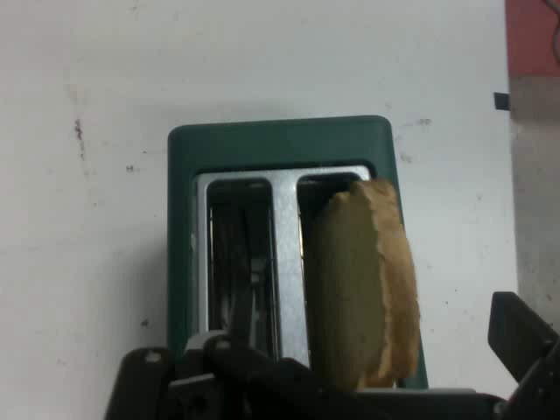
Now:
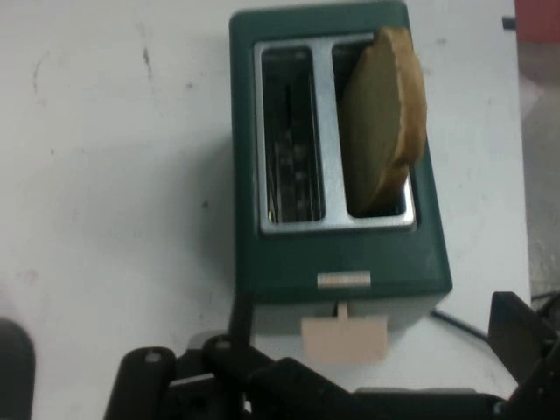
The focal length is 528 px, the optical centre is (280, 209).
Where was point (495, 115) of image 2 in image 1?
[486, 213]
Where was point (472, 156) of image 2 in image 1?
[460, 263]
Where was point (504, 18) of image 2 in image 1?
[496, 95]
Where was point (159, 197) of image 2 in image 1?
[89, 311]
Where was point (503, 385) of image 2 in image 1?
out of view
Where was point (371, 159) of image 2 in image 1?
[346, 342]
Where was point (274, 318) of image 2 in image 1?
out of view
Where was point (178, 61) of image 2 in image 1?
[118, 137]
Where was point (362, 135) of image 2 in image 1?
[335, 298]
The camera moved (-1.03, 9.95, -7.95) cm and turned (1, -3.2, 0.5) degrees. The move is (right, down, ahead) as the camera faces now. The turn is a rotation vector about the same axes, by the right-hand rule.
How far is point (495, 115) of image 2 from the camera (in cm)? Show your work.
Match in image 1: (486, 213)
Lens distortion: small
Corrected for the turn = (486, 213) rotated by (-1, 3.2, -0.5) degrees = (521, 220)
Disparity in y = 220 - 115 = 105 px
Pixels from centre = 220 - 209 = 11 px
Depth = (focal length * move down - pixels from centre * move ahead) / disparity = (528 * 9.95 - 11 * (-7.95)) / 105 = (5253.6 - (-87.45)) / 105 = 5341.05 / 105 = 50.9 cm
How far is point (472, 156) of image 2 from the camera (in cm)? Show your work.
Match in image 1: (460, 263)
Lens distortion: small
Corrected for the turn = (460, 263) rotated by (-1, 3.2, -0.5) degrees = (495, 272)
Disparity in y = 272 - 156 = 116 px
Pixels from centre = 272 - 209 = 63 px
Depth = (focal length * move down - pixels from centre * move ahead) / disparity = (528 * 9.95 - 63 * (-7.95)) / 116 = (5253.6 - (-500.85)) / 116 = 5754.45 / 116 = 49.6 cm
